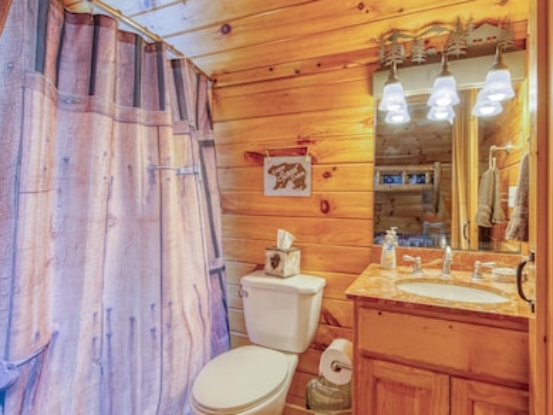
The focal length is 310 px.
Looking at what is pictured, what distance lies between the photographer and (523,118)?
126 cm

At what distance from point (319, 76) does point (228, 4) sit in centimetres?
55

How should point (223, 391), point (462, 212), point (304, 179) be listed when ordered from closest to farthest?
point (223, 391) → point (462, 212) → point (304, 179)

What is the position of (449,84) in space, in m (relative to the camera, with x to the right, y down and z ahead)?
(0.77, -0.54, 1.32)

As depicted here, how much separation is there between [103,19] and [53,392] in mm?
1306

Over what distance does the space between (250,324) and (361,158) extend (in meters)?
1.02

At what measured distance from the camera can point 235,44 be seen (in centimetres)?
161

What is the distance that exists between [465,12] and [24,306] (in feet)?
6.24

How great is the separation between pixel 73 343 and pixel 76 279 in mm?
217

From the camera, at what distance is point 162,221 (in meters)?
1.39

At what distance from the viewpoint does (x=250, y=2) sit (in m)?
1.33

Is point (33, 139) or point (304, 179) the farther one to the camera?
point (304, 179)

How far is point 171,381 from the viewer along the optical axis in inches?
55.3

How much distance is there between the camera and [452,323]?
92cm

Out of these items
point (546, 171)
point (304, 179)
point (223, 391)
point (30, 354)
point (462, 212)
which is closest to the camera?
point (546, 171)

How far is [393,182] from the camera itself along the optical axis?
4.92 feet

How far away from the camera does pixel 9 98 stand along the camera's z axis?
95 centimetres

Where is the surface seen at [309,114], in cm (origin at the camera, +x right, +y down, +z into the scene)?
(19, -50, 167)

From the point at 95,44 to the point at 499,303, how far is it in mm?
1672

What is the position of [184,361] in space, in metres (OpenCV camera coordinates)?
(-0.43, 0.73, 1.46)

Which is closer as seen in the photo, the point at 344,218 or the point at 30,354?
the point at 30,354

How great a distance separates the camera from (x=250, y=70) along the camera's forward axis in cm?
177
